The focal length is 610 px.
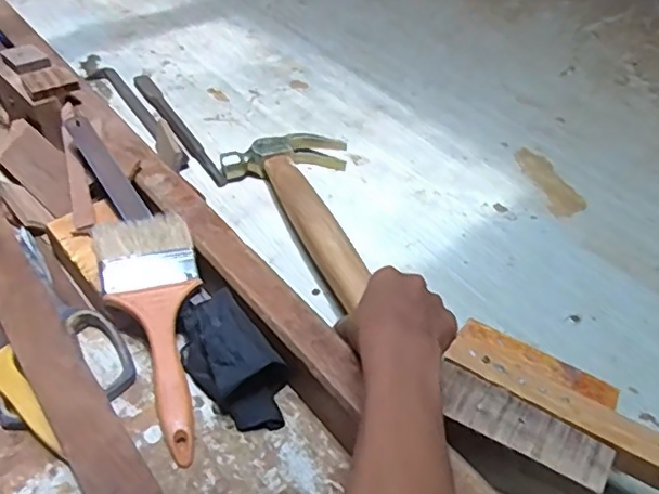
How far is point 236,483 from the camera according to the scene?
0.388 metres

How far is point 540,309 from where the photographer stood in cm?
51.6

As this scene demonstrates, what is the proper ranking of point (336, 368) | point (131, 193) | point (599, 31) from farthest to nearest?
point (599, 31) > point (131, 193) > point (336, 368)

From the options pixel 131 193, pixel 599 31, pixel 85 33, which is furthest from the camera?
pixel 599 31

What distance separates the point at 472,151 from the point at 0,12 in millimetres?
589

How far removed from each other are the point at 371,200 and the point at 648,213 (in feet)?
0.920

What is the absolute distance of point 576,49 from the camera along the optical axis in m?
0.875

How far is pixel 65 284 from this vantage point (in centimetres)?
49.2

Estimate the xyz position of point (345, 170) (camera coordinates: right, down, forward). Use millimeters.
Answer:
(16, -79, 637)

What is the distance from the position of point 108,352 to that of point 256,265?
12.7 cm

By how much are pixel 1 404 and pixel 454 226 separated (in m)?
0.401

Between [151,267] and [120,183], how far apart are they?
0.115 metres

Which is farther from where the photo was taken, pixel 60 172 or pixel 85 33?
pixel 85 33

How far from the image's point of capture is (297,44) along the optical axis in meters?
0.854

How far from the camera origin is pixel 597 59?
86.2cm

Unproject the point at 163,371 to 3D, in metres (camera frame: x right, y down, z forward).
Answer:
(-0.114, 0.085, 0.420)

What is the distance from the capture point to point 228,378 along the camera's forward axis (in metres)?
0.401

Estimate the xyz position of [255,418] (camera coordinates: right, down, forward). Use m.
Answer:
(-0.051, 0.117, 0.419)

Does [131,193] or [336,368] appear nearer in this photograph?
[336,368]

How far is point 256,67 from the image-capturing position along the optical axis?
78.3cm

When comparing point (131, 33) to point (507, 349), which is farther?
point (131, 33)

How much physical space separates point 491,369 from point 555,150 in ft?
1.254

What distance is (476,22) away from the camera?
3.051 feet
